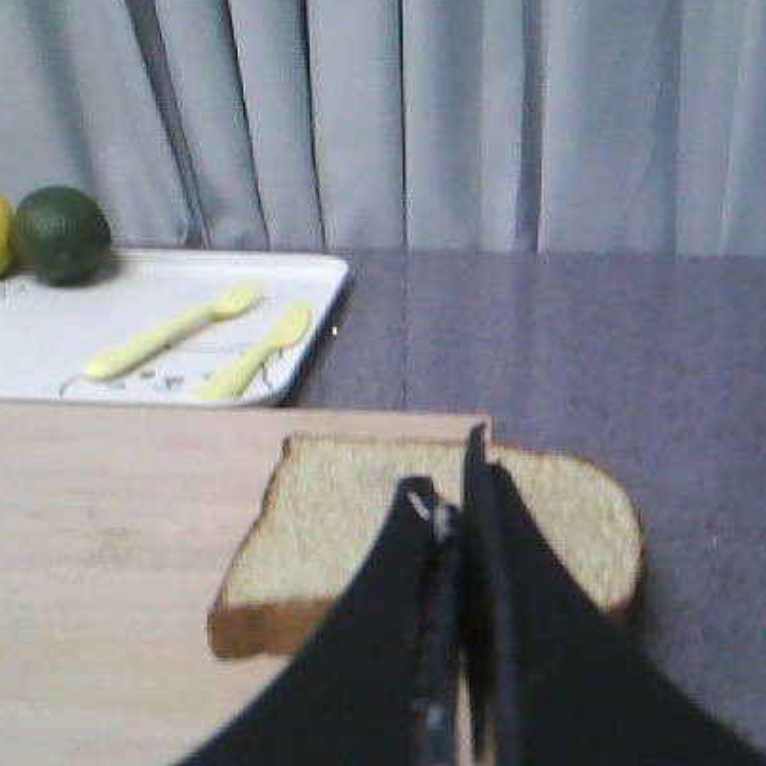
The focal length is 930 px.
The brown-crusted bread slice sits 22 centimeters from the gripper's fingertips.
